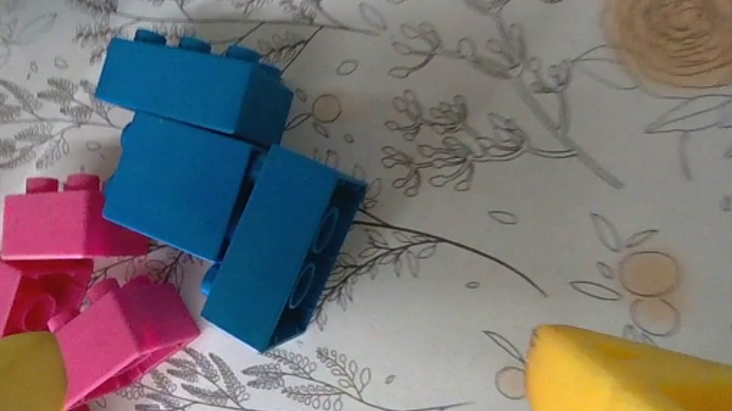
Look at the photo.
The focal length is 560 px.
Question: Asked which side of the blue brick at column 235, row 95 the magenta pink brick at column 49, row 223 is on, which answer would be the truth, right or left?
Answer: left

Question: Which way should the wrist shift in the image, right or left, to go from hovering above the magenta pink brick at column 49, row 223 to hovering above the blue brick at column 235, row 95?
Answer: right

